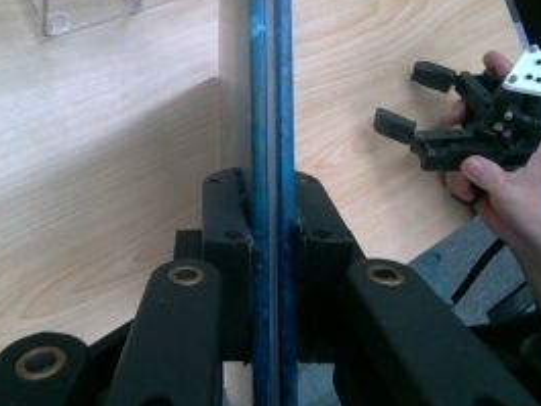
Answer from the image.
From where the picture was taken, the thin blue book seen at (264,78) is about 0.091 m away.
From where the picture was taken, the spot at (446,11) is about 0.533 m away.
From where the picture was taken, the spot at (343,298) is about 0.080 m away.
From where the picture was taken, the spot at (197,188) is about 0.365 m away.
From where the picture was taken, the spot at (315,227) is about 0.087 m away.
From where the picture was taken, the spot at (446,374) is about 0.057 m away.
